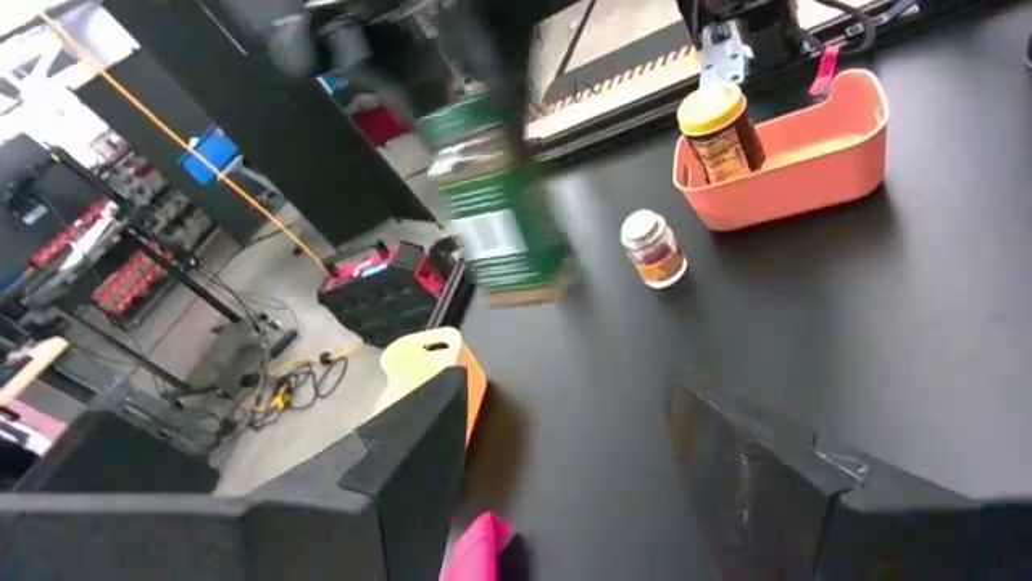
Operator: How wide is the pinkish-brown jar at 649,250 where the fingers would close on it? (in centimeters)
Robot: 3.9 cm
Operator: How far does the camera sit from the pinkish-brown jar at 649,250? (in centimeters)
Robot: 43.1 cm
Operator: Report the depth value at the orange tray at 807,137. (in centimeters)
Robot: 44.9 cm
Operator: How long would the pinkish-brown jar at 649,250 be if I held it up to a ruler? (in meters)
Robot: 0.070 m
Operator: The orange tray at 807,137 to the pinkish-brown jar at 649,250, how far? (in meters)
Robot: 0.174 m
